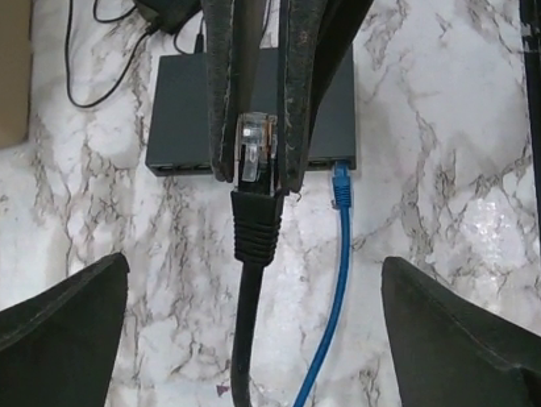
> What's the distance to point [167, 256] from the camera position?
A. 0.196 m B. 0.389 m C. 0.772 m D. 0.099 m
B
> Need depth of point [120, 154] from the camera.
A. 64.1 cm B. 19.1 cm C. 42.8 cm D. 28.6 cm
C
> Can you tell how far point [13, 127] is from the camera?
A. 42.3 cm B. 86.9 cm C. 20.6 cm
A
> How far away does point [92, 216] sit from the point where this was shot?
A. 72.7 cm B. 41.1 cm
B
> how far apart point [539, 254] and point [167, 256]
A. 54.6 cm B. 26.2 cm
B
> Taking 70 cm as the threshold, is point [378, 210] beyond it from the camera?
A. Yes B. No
B
